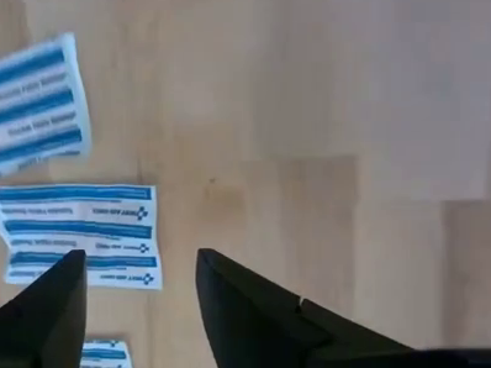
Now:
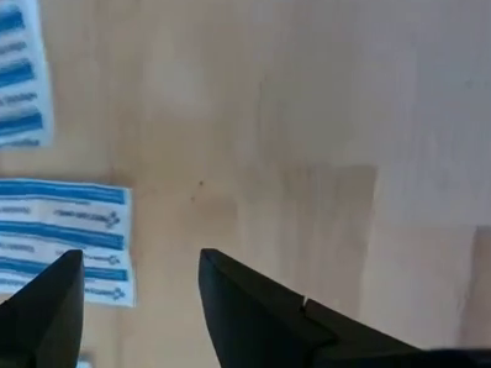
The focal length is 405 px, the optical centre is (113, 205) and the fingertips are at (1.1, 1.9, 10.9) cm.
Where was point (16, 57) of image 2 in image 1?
[58, 86]
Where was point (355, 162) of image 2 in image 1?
[339, 154]
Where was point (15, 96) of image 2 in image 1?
[58, 117]
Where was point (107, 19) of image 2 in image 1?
[132, 51]
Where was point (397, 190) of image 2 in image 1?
[376, 176]
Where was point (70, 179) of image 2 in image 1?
[105, 182]
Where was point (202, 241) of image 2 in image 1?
[215, 229]
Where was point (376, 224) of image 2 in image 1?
[362, 206]
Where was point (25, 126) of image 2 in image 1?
[67, 140]
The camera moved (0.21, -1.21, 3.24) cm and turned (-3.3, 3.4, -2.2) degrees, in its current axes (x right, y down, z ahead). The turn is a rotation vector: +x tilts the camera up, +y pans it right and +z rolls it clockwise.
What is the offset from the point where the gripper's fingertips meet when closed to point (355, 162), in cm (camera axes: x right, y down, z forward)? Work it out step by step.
In image 1: (339, 154)
Lens distortion: small
Corrected for the turn = (339, 154) rotated by (3.3, -3.4, 2.2) degrees = (312, 140)
Disparity in x = 312 - 355 = -43 px
Pixels from centre = 312 - 113 = 199 px
Depth = (focal length * move right - pixels from centre * move ahead) / disparity = (405 * 0.21 - 199 * 3.24) / (-43) = (85.05 - 644.76) / (-43) = -559.71 / (-43) = 13.0 cm
Right of the camera = (x - centre x) * depth / focal length = (355 - 113) * 13.0 / 405 = 7.8 cm
Down from the camera = (y - centre y) * depth / focal length = (162 - 205) * 13.0 / 405 = -1.4 cm
Offset = (right, down, depth) - fingertips = (7.8, -1.4, 13.0) - (1.1, 1.9, 10.9) = (6.7, -3.3, 2.1) cm
Between the fingers? no
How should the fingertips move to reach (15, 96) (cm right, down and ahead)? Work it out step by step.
In image 1: (58, 117)
Lens distortion: small
Corrected for the turn = (58, 117) rotated by (3.3, -3.4, 2.2) degrees = (36, 89)
Disparity in x = 36 - 15 = 21 px
Pixels from centre = 36 - 113 = -77 px
Depth = (focal length * move right - pixels from centre * move ahead) / disparity = (405 * 0.21 - (-77) * 3.24) / 21 = (85.05 - (-249.48)) / 21 = 334.53 / 21 = 15.9 cm
Right of the camera = (x - centre x) * depth / focal length = (15 - 113) * 15.9 / 405 = -3.8 cm
Down from the camera = (y - centre y) * depth / focal length = (96 - 205) * 15.9 / 405 = -4.3 cm
Offset = (right, down, depth) - fingertips = (-3.8, -4.3, 15.9) - (1.1, 1.9, 10.9) = (-4.9, -6.2, 5.0) cm
Between the fingers? no
